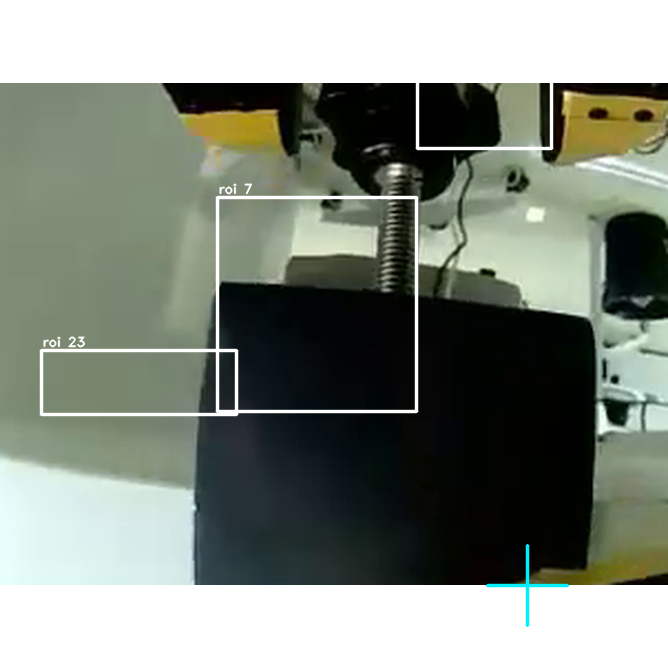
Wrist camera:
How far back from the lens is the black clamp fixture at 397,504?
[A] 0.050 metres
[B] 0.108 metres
A
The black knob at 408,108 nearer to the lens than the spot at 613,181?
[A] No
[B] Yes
B
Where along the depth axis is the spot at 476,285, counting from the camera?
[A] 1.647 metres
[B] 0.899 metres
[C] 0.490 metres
B
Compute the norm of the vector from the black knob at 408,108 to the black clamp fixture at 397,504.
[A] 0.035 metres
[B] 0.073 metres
B
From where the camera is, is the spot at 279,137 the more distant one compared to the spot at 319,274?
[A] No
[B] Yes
A
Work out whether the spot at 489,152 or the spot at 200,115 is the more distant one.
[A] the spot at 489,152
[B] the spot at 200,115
A
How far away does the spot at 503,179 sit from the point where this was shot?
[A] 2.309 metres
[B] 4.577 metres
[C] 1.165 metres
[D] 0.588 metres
C
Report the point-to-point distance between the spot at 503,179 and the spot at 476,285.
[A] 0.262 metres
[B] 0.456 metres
B
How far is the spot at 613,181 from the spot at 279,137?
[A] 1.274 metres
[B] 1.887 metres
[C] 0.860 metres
A
